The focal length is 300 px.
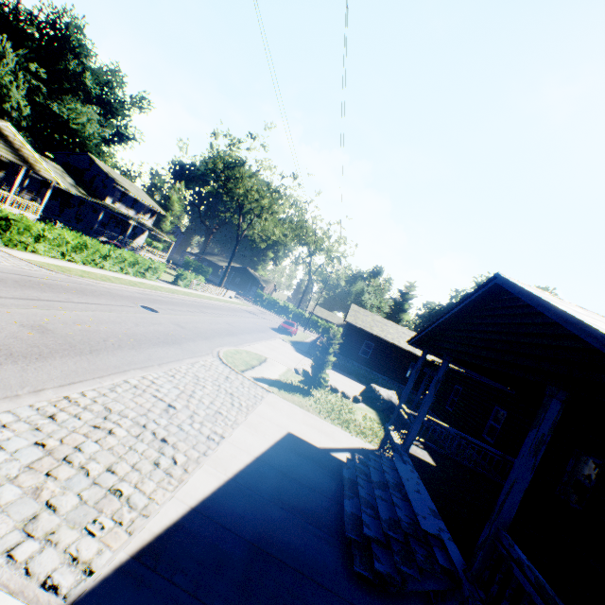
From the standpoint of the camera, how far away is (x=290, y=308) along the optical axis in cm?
6475

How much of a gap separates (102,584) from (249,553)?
210 cm

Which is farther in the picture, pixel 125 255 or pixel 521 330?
pixel 125 255

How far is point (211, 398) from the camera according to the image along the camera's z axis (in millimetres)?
9602

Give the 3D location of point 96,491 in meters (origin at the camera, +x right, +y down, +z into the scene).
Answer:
(-3.14, 2.88, 4.62)

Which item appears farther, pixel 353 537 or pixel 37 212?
pixel 37 212

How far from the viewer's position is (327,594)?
4777mm

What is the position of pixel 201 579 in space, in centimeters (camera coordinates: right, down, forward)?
(-137, 376, 411)

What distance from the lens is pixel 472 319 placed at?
361 inches

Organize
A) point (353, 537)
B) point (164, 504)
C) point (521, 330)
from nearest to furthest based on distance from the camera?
point (164, 504) < point (353, 537) < point (521, 330)

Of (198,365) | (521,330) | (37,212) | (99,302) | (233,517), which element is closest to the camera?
(233,517)

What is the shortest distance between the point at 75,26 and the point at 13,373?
64.7m

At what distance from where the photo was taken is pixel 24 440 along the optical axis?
4891mm

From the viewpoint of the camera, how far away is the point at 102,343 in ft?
32.6

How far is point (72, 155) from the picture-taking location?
41656 millimetres

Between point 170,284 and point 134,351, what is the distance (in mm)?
23949

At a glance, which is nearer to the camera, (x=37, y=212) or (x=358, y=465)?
(x=358, y=465)

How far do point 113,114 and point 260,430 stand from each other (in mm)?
66484

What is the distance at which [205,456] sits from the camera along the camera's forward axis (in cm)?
673

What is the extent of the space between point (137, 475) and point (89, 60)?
66.4 metres

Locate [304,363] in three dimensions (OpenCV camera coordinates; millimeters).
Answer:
(183, 4721, 23422)

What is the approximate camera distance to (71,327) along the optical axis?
10047 mm

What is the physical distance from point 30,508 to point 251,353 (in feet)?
46.5
